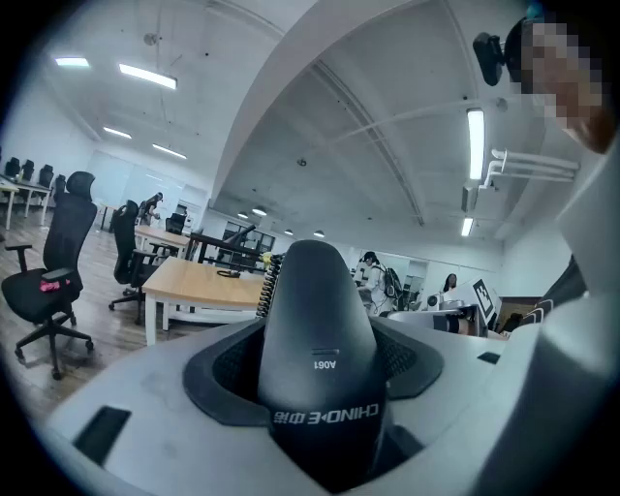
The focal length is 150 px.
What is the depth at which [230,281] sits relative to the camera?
3.503 feet

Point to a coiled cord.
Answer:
(269, 286)

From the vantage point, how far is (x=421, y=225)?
15.505 feet

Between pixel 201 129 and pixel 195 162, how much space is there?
5.583ft

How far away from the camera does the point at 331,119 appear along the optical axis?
80.60 inches

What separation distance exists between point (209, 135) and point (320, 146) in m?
3.22

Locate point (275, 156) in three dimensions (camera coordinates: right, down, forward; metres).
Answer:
(-0.932, -2.323, 3.318)

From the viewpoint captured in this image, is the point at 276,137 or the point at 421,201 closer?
the point at 276,137

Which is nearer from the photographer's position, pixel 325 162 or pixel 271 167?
pixel 325 162

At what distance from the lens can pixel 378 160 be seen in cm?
261.8

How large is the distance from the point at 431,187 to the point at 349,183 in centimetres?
209.2

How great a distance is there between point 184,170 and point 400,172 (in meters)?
6.64

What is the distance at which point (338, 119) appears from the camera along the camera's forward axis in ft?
6.61

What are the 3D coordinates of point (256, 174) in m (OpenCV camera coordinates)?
(-1.780, -2.315, 4.210)

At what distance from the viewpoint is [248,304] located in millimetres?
796

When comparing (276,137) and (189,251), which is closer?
(189,251)

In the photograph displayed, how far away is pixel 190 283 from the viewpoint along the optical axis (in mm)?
730

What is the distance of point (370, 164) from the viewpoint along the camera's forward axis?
281.6 cm
